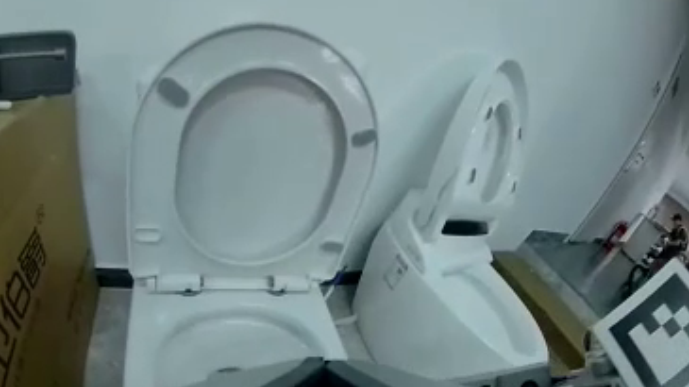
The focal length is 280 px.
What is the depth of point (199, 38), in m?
0.27
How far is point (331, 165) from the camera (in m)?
0.43
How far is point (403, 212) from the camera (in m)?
0.86
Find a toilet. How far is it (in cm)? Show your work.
Pixel: (252, 159)
Edge pixels: (126, 212), (355, 216)
Size in the image = √((355 - 126)² + (216 - 212)²) = 229 px
Actual size ≈ 34.4 cm
Depth = focal length · actual size / size in the image = 280 · 34.4 / 229 = 42.1 cm
